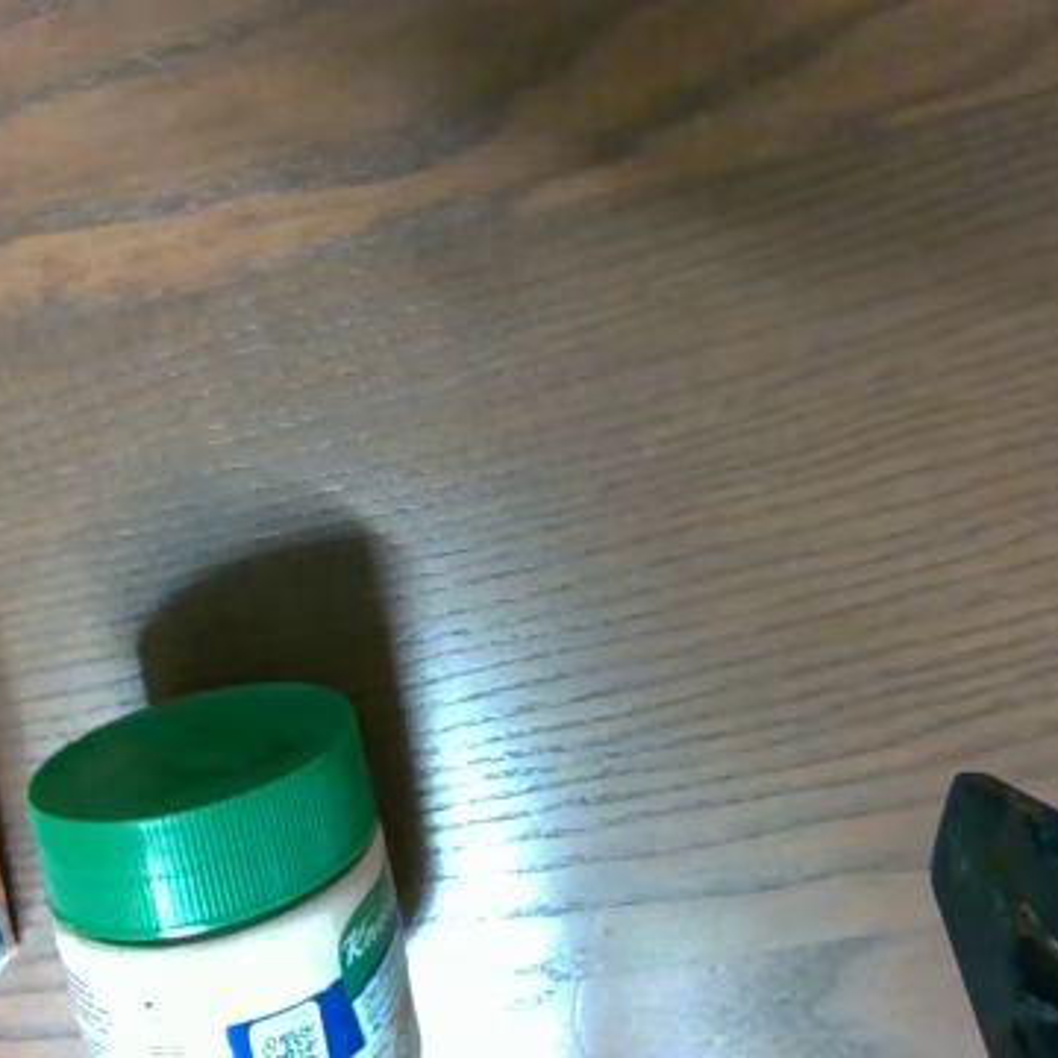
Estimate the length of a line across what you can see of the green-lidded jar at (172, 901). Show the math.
Actual size ≈ 6.1 cm
Edge pixels: (56, 925), (387, 858)
Size in the image = √((387 - 56)² + (925 - 858)²) = 338 px
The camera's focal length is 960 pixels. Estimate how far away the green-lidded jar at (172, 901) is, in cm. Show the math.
Depth = focal length × actual size / size in the image = 960 × 6.1 / 338 = 17.3 cm
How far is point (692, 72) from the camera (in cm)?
19.4
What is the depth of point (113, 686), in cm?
22.7
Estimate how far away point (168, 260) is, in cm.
20.8
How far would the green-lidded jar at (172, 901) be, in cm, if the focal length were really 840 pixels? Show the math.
Depth = focal length × actual size / size in the image = 840 × 6.1 / 338 = 15.2 cm
